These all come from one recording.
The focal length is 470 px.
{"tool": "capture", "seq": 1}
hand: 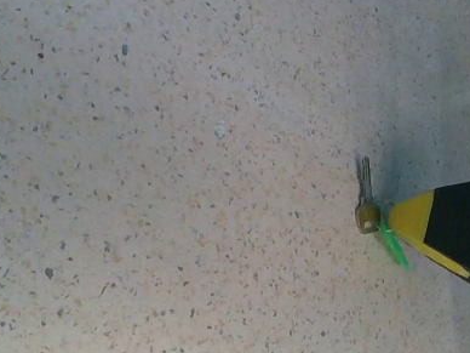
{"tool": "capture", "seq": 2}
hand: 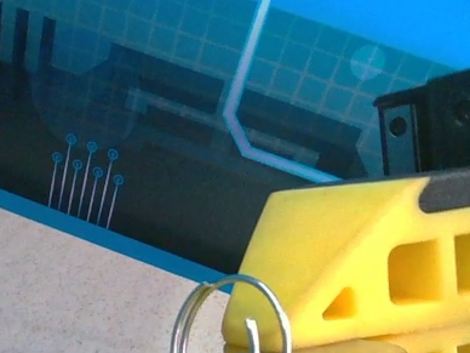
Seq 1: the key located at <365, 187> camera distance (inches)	13.5
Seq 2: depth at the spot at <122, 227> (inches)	31.0
